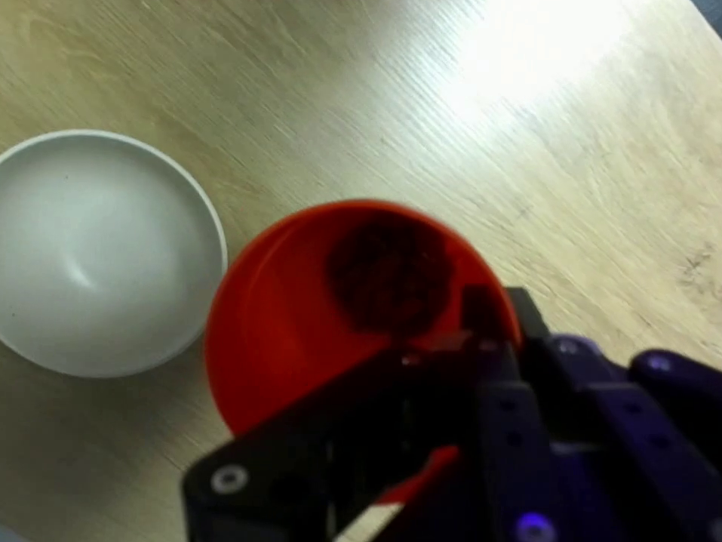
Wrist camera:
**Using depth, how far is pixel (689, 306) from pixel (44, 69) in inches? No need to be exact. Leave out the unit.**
20

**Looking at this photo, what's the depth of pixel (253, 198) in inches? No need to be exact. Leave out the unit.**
15

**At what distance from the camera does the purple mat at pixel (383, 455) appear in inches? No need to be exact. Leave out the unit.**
Not found

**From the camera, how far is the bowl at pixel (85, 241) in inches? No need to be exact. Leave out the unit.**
15

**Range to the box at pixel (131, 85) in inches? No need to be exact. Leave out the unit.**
Not in this picture

